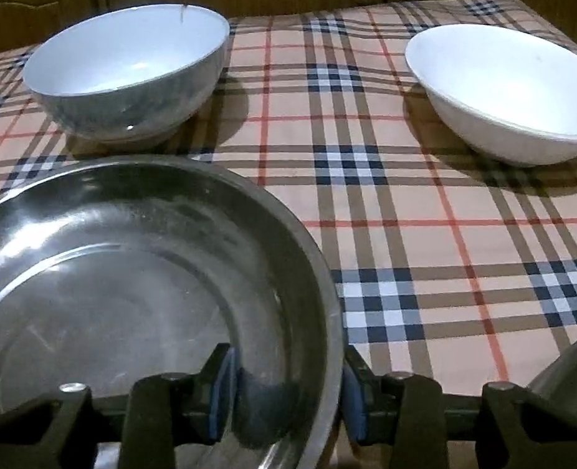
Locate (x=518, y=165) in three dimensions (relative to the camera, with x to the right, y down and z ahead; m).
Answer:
(0.141, -0.043, 0.259)

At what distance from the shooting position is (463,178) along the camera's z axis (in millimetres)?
260

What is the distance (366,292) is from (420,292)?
0.083ft

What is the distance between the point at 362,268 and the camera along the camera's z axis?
213 mm

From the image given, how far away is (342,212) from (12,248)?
0.169 m

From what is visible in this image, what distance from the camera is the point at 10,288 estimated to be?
0.190 metres

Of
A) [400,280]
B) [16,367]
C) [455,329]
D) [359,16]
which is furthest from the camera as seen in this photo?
[359,16]

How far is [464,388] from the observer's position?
6.56 inches

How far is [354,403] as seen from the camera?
106 mm

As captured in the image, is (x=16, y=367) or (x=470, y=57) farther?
(x=470, y=57)

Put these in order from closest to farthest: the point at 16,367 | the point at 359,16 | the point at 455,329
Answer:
the point at 16,367 < the point at 455,329 < the point at 359,16

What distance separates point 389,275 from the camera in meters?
0.210

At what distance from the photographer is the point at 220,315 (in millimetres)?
176

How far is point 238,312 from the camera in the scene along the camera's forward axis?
17.5 centimetres

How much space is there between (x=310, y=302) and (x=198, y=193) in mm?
76

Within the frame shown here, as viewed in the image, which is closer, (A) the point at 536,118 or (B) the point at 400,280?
(B) the point at 400,280

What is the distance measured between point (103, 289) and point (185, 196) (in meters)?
0.054

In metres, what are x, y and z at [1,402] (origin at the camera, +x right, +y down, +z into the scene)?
(-0.113, 0.065, 0.148)

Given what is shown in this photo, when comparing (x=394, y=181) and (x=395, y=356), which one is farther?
(x=394, y=181)

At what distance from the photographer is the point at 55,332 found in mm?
173

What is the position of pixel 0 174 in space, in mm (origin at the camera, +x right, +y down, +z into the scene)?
(-196, -42, 271)

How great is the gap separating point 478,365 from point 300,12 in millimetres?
522

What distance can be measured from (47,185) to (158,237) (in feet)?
0.209
